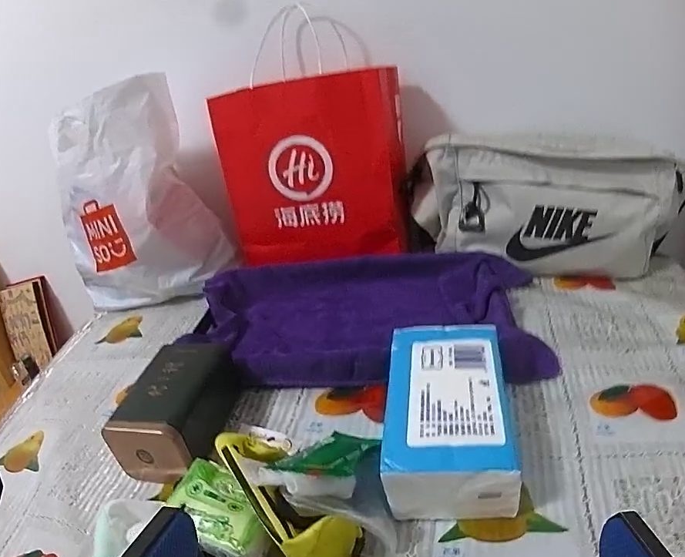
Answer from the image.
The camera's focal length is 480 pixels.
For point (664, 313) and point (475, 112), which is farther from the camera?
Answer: point (475, 112)
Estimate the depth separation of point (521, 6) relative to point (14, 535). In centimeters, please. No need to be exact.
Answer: 25
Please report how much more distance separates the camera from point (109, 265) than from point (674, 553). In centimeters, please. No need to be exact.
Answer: 41
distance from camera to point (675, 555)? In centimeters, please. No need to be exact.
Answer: 21
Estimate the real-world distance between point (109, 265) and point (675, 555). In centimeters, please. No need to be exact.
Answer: 72
